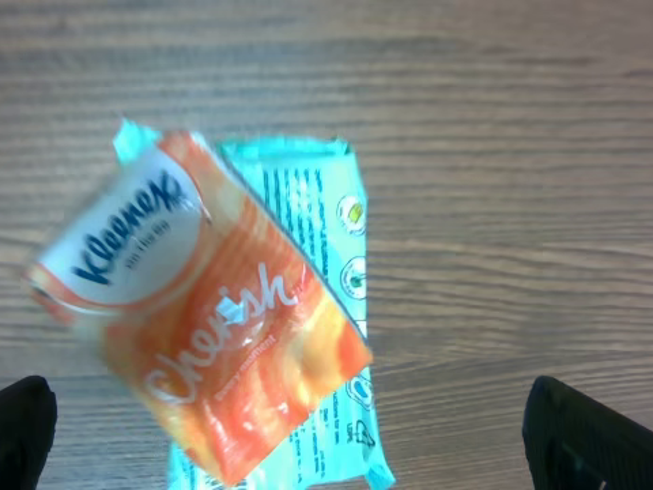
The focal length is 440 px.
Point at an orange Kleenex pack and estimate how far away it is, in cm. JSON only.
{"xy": [174, 274], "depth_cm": 9.8}
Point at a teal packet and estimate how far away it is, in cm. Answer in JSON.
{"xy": [298, 170], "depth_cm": 12.9}
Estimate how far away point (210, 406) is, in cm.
10.3
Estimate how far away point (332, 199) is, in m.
0.130
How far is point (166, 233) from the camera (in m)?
0.098
